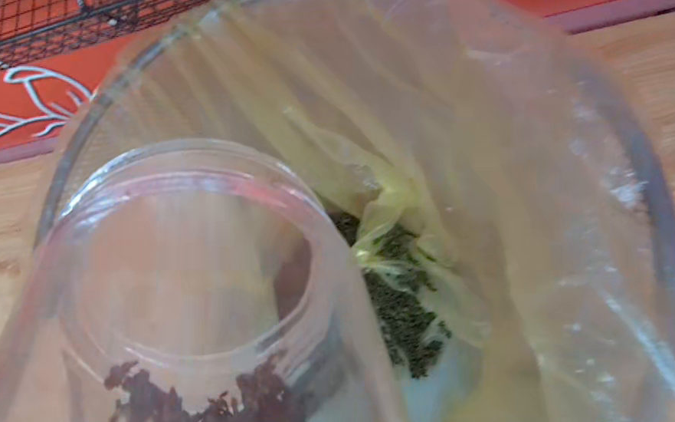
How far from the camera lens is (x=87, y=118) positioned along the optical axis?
25.2 cm

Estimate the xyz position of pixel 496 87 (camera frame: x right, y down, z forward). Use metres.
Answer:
(0.052, -0.041, 0.205)

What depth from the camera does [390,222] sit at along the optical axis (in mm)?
445

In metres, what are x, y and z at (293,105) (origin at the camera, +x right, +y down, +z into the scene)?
(-0.029, -0.058, 0.309)

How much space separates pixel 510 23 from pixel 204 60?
148 millimetres

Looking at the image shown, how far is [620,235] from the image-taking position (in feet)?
0.620

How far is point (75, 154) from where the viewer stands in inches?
9.83

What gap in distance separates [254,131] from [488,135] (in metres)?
0.158

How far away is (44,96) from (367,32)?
1.512 ft

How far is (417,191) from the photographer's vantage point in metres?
0.376

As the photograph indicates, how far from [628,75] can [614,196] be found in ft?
1.316

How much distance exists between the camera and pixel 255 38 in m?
0.271

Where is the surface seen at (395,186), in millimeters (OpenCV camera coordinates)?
(37, -17, 409)

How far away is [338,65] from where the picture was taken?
11.21 inches

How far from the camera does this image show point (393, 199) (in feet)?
1.421

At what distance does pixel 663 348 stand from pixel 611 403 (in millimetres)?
20

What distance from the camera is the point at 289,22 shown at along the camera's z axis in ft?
0.871
